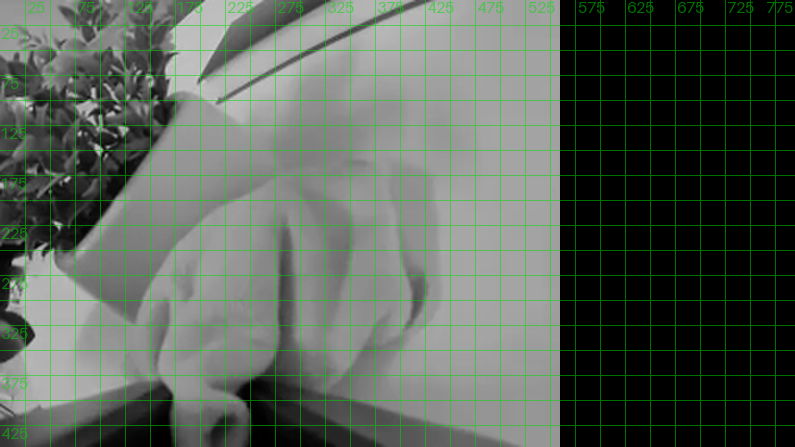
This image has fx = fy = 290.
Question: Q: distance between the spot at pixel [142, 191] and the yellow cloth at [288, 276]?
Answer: 2.8 in

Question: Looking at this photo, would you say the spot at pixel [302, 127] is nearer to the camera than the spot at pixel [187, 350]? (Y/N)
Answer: N

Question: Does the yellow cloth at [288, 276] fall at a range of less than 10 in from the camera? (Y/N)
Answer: Y

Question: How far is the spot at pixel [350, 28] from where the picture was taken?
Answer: 9.5 in

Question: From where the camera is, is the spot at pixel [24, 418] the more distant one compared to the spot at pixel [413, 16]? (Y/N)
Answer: N

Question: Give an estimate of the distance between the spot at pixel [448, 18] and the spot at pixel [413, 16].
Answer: 1.3 in

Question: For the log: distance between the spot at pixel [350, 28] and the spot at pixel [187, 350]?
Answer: 11.0 in

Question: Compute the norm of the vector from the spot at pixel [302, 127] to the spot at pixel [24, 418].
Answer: 8.5 in

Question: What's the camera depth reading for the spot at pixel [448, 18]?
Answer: 7.3 in

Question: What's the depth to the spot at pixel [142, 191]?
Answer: 4.6 in

